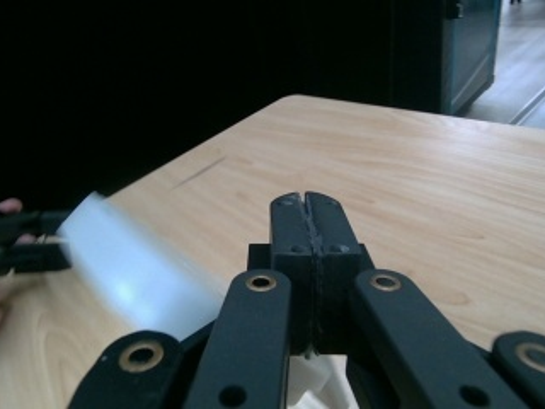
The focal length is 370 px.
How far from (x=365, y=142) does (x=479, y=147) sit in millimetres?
121

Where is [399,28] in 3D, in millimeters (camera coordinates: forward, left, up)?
(1220, -420, 585)

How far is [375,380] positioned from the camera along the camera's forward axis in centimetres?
6.7

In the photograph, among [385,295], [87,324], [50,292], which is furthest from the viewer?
[50,292]

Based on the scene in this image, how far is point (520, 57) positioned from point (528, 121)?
0.788 m

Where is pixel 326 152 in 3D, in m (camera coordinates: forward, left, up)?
(0.446, -0.064, 0.063)

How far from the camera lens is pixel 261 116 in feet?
1.926

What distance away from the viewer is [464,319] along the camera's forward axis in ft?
0.768

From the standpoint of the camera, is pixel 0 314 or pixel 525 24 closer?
pixel 0 314

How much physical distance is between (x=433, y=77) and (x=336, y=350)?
1.434 metres

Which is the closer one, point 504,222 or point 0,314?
point 504,222

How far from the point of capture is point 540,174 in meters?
0.324

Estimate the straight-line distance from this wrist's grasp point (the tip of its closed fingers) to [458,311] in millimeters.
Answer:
181

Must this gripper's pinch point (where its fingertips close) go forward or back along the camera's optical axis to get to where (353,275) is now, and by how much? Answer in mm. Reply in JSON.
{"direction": "back", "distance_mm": 32}

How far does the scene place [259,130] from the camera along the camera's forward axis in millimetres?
544

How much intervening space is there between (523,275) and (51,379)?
0.345 m

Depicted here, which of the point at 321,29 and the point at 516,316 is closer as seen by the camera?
the point at 516,316

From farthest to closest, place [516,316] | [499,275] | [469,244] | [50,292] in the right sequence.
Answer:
[50,292], [469,244], [499,275], [516,316]

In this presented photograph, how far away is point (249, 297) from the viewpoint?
0.223 feet

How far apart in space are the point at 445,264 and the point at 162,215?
0.969ft

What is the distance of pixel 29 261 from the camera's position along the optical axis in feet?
0.896

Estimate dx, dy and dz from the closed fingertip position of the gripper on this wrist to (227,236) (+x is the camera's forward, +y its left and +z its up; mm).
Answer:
(250, 53, -24)

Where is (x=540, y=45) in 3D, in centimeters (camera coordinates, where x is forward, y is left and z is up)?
(207.2, -151.2, 89.9)

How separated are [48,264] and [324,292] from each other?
272mm

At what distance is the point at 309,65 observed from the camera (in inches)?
48.48

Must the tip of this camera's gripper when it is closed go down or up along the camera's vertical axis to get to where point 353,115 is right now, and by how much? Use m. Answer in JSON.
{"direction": "up", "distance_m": 0.130}

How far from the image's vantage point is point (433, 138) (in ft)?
1.355
